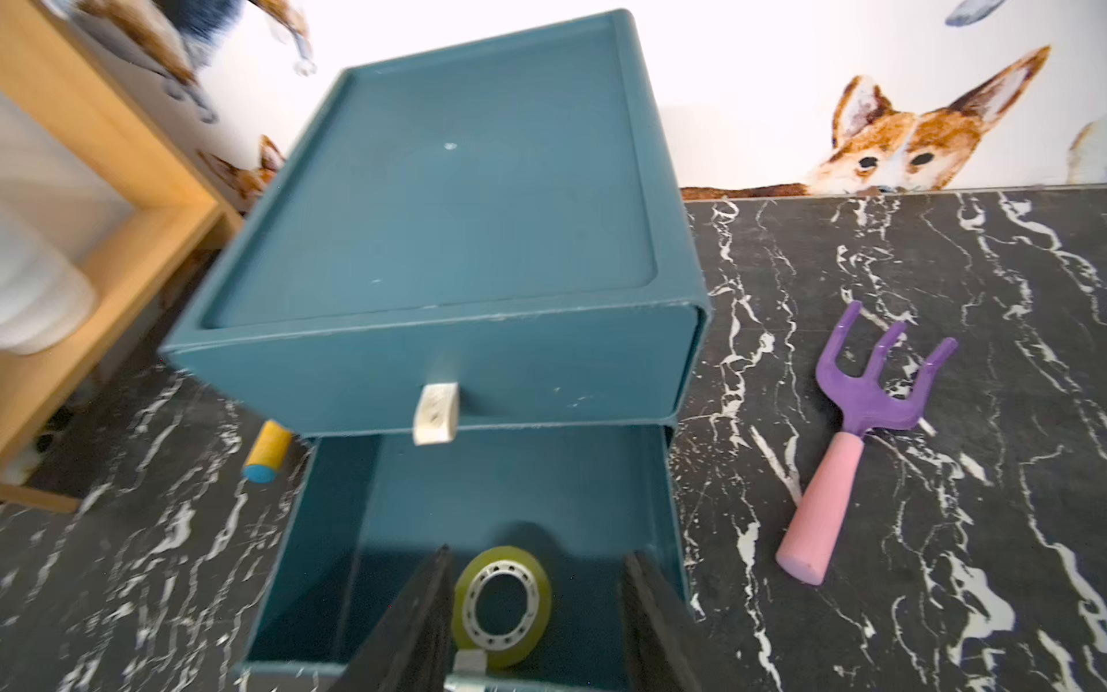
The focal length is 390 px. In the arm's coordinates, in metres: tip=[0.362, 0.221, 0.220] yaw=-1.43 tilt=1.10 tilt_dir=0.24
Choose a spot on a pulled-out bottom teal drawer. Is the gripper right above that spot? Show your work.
Pulled-out bottom teal drawer: pixel (335, 539)
Spot straight below the gripper: (594, 622)
Error right in the image ~ -0.142 m
Error up in the image ~ 0.034 m
Image right, in the arm's axes = (cos(yaw), sin(yaw)) = (cos(-1.43), sin(-1.43)) = (0.140, -0.990)
Image up, in the arm's axes = (-sin(yaw), cos(yaw)) = (0.990, 0.140)
Move = error right * image right + error up * image up = -0.142 * (0.140, -0.990) + 0.034 * (0.990, 0.140) = (0.014, 0.145) m
New position = tip + move = (0.362, 0.221) + (0.014, 0.145) = (0.376, 0.366) m
Length of the move = sqrt(0.014**2 + 0.145**2) = 0.146 m
Lined up (within 0.02 m)? 0.146 >= 0.02, so no
